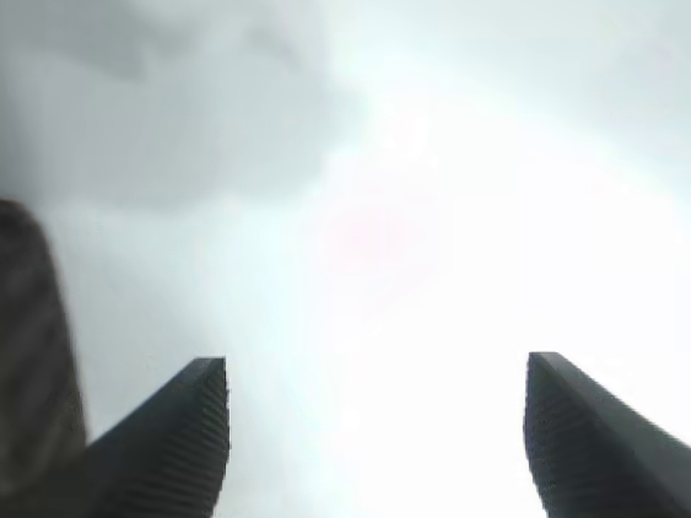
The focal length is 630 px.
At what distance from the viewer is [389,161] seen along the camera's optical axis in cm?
26.0

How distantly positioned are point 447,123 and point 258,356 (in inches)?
5.22

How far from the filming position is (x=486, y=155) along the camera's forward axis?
0.841 ft

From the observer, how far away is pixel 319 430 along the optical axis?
0.952 ft

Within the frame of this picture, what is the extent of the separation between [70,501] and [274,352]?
0.21m

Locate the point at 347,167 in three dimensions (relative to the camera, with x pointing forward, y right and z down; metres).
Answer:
(0.262, 0.001, -0.038)

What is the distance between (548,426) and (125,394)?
235 mm

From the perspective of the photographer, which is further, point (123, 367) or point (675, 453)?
point (123, 367)

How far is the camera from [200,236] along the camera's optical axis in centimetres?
27.9

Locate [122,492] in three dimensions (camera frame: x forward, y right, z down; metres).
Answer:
(0.077, -0.027, 0.028)

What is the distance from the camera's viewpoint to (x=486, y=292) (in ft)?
0.89

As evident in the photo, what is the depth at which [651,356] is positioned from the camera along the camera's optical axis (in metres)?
0.27

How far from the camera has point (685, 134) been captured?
249 mm

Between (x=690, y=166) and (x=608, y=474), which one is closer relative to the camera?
(x=608, y=474)

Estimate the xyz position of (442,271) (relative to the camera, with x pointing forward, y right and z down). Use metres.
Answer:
(0.269, 0.042, 0.006)

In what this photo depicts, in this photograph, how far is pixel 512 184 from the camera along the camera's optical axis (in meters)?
0.26

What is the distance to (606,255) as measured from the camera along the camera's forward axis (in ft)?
0.86

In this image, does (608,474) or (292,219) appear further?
(292,219)

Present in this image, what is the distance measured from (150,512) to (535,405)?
6.7 cm

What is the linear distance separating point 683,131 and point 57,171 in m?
0.26

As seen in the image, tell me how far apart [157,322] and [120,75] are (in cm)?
10.8
